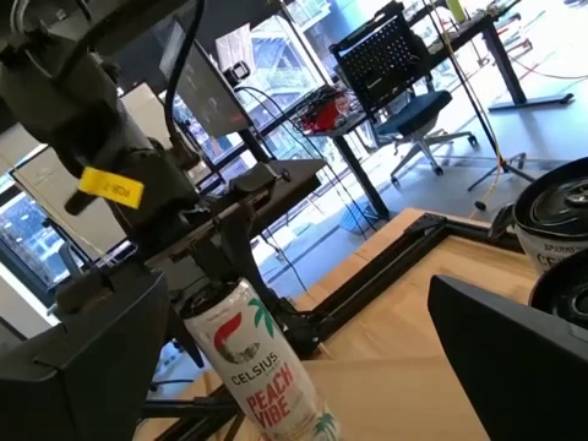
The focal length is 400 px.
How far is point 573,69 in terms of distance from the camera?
2.96 meters

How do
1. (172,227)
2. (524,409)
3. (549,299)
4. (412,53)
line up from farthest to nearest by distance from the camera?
(412,53), (172,227), (549,299), (524,409)

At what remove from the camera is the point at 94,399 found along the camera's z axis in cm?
6.7

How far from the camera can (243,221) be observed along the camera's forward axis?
0.31 m

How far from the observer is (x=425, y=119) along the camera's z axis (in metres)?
2.88

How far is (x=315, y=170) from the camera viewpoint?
1102 millimetres

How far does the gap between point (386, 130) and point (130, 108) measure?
1881mm

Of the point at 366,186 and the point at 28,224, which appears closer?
the point at 366,186

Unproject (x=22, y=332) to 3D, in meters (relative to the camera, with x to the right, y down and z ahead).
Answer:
(-2.042, 0.844, 2.855)

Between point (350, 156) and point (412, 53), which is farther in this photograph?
point (350, 156)

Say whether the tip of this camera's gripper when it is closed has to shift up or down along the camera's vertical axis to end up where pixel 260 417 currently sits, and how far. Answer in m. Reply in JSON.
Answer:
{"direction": "down", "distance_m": 0.128}

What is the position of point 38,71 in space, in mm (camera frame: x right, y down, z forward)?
(-167, -97, 248)

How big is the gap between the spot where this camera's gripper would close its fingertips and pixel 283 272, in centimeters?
288.0

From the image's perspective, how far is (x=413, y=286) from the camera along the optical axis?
0.67 metres

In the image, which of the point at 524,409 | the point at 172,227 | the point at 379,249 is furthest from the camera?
the point at 379,249

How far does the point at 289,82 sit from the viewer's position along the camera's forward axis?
3426 mm

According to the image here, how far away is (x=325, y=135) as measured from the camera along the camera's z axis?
249.8cm

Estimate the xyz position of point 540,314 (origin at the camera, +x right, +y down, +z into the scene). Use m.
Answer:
(0.050, 0.019, 0.082)

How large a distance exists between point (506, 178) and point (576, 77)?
1151 millimetres

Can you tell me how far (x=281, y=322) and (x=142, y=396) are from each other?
0.63 m

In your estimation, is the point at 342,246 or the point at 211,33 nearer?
the point at 342,246

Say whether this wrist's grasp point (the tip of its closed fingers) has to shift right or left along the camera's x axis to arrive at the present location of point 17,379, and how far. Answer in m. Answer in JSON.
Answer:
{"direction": "left", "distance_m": 0.042}

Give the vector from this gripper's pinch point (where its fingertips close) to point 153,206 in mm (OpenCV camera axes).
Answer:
(-99, -28, 154)

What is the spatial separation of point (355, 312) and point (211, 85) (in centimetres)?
74.3

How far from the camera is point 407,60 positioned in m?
2.29

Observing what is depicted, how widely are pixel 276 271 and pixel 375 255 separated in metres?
2.29

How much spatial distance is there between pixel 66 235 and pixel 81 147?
2.93 meters
